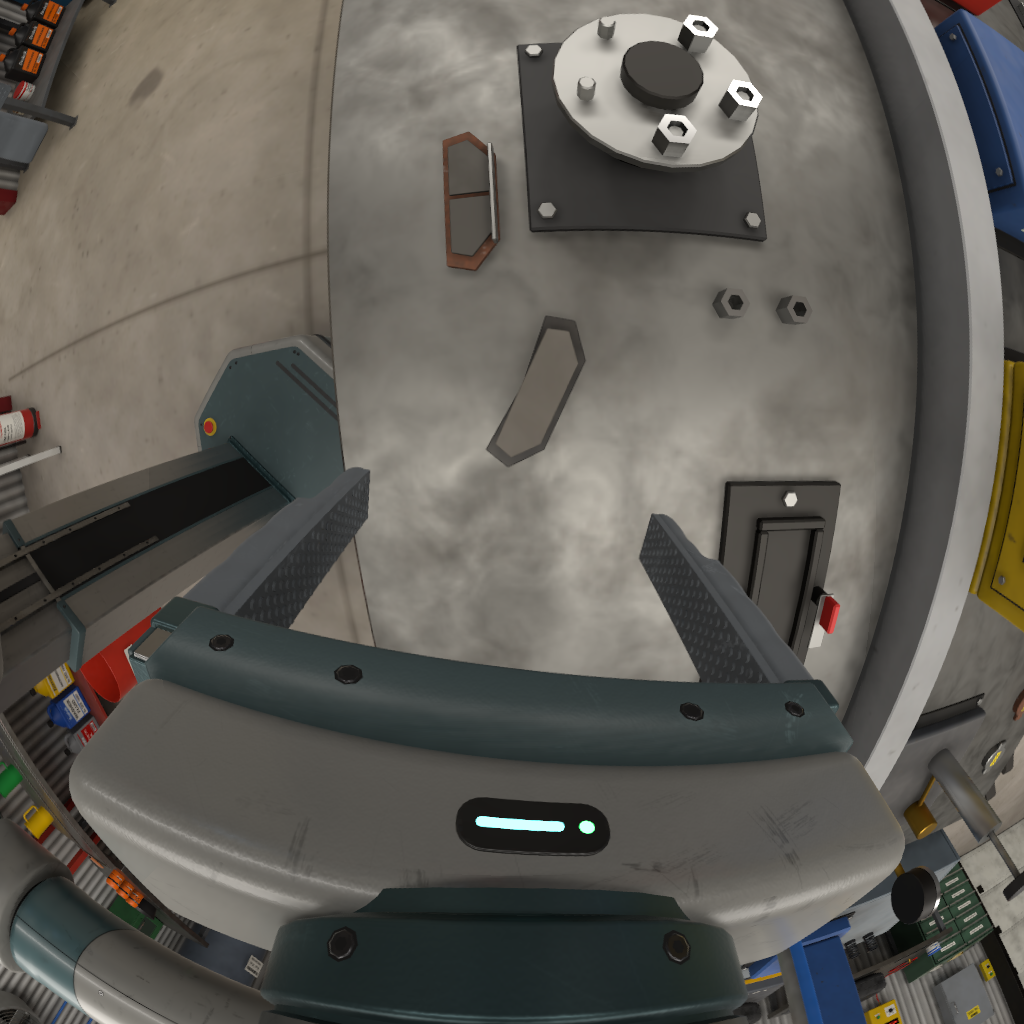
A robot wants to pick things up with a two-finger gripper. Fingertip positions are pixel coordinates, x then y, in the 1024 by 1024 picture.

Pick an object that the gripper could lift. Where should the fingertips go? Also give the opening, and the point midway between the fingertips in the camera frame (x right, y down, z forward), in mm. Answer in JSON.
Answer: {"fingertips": [[427, 223], [516, 217]], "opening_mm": 73, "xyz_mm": [-33, -236, 322]}

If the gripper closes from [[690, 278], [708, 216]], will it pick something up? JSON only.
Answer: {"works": false, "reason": "misses"}

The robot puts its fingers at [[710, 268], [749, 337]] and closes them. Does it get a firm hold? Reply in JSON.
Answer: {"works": true}

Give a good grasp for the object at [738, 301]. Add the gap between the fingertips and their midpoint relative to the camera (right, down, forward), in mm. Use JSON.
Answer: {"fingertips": [[716, 279], [737, 330]], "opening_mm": 45, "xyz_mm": [175, -169, 323]}

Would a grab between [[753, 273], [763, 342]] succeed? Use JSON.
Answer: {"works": false, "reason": "misses"}

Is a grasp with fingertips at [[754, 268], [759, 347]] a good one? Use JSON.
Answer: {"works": false, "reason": "misses"}

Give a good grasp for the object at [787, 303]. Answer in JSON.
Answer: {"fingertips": [[782, 285], [796, 337]]}

